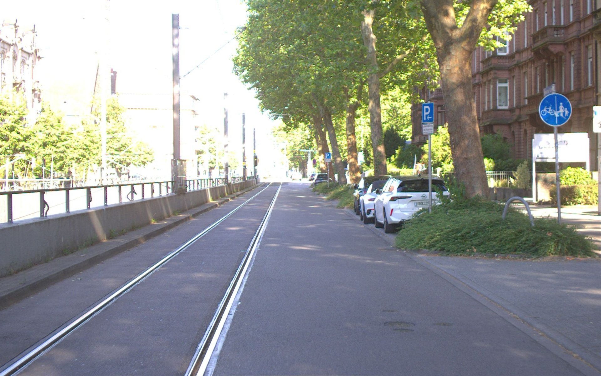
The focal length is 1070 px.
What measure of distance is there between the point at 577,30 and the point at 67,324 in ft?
175

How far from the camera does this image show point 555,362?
28.7ft

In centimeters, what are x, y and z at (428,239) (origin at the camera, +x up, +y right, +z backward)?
(-106, 252, -2077)

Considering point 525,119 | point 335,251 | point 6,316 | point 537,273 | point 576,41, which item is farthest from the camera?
point 525,119

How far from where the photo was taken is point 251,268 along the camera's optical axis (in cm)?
1699

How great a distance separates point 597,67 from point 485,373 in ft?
169

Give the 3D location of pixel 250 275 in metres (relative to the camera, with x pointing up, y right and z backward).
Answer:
(-1.34, -0.71, -15.82)

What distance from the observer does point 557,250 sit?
17.8m

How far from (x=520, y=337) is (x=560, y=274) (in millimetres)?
5412

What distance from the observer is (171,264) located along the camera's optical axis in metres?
17.5

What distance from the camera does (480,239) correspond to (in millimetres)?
19186

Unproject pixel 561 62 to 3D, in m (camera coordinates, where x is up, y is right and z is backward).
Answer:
(7.18, 15.63, -63.88)

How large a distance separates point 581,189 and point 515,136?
131 feet

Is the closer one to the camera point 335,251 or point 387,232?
point 335,251

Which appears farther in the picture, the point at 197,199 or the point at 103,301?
the point at 197,199

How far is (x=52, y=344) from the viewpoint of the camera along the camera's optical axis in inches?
368

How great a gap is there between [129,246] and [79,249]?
84.5 inches

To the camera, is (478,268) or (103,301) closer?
(103,301)

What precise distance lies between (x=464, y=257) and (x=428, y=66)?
41622 mm

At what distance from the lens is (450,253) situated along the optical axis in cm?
1945

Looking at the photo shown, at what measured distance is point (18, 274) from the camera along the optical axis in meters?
14.3

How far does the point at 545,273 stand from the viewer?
15506 mm

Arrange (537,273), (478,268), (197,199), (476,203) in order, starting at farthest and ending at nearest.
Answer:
(197,199)
(476,203)
(478,268)
(537,273)
